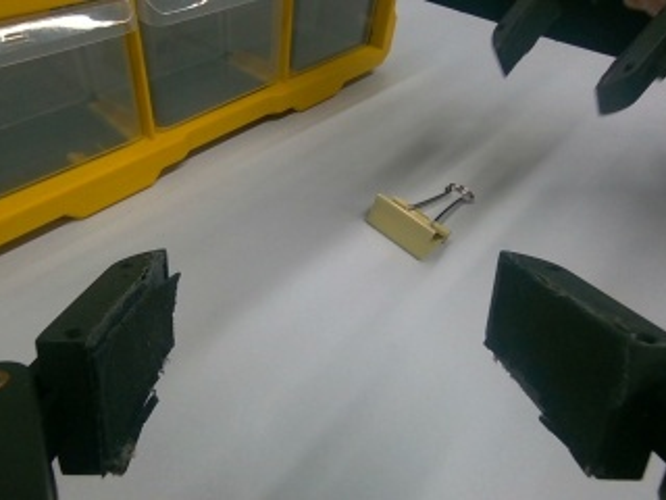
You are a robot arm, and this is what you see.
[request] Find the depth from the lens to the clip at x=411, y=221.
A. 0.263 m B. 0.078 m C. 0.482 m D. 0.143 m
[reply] A
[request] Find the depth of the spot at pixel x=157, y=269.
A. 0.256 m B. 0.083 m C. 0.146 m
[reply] B
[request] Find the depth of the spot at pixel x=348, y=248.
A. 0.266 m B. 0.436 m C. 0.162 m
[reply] A
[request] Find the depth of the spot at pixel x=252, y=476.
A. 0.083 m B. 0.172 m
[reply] B
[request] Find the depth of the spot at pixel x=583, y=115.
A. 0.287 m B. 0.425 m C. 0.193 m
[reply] B
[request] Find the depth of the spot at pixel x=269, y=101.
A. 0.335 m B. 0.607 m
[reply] A
